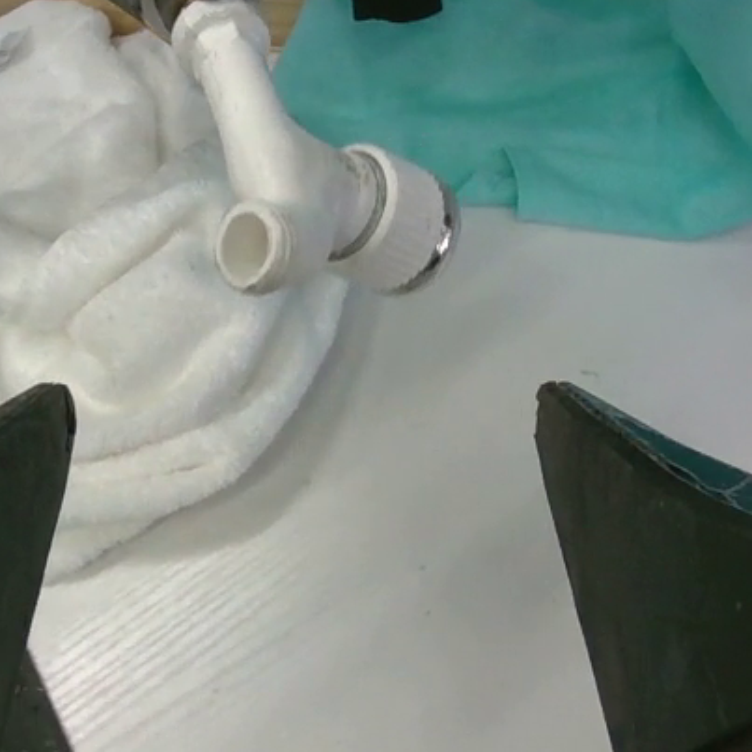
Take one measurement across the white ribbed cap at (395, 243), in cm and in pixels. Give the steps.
True span: about 3.6 cm
Endpoints: (390, 294), (405, 160)
Span in pixels = sqrt((405 - 390)^2 + (294 - 160)^2) = 135 px
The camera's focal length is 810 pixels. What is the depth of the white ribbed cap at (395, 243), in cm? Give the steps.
Distance = focal length * true span / span in pixels = 810 * 3.6 / 135 = 21.6 cm
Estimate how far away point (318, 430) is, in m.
0.419
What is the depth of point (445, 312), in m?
0.452
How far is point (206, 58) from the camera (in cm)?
21.8
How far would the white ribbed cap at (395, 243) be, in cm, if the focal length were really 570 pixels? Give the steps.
Distance = focal length * true span / span in pixels = 570 * 3.6 / 135 = 15.2 cm
